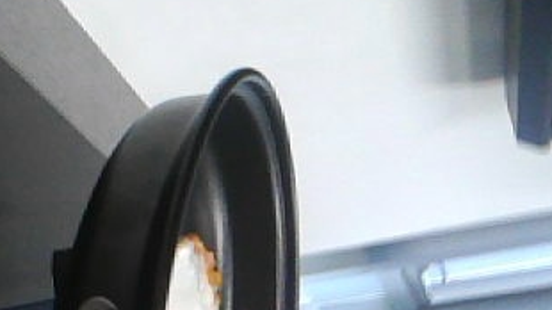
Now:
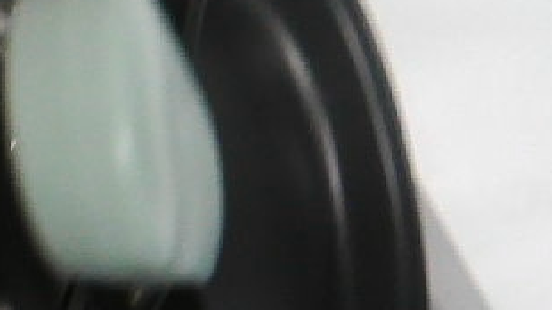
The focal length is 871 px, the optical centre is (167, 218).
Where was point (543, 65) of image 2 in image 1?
out of view
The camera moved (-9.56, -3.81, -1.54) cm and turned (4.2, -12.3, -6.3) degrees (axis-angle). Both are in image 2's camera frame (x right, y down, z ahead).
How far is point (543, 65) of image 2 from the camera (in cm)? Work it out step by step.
In image 1: out of view, so can't triangulate
Estimated depth ≈ 58.7 cm
